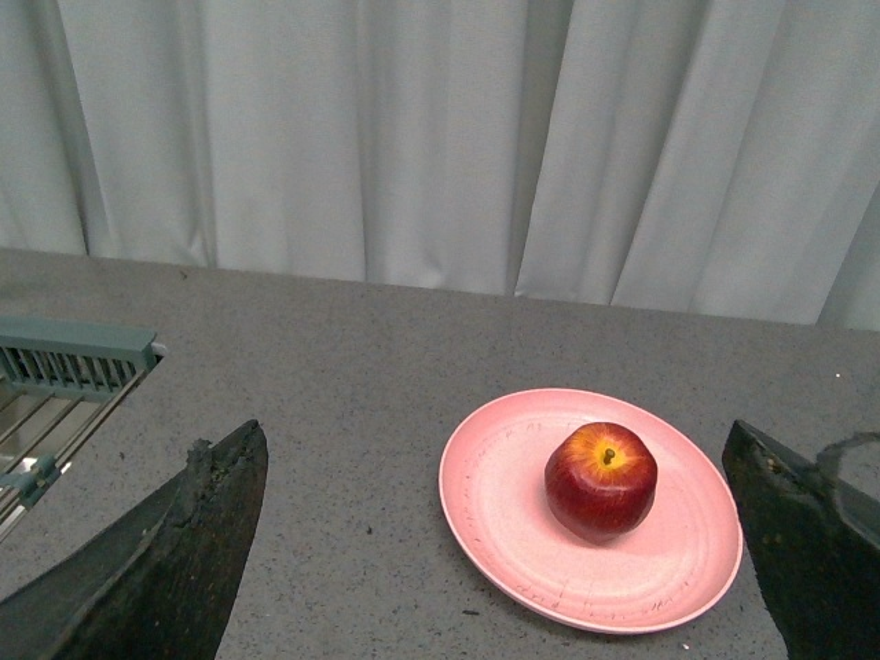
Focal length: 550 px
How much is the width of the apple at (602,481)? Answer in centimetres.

8.2 cm

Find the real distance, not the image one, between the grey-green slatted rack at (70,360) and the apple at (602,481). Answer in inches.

23.3 in

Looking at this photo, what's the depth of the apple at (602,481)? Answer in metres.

0.374 m

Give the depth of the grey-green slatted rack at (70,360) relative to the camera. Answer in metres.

0.621 m

